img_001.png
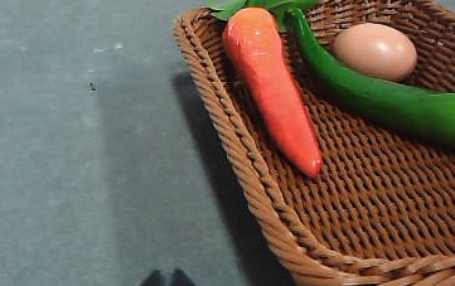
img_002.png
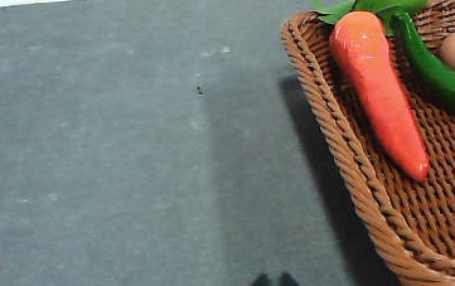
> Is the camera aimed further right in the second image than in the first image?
no
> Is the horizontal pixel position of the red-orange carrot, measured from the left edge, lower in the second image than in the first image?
no
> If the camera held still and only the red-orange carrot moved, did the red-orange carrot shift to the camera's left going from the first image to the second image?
no
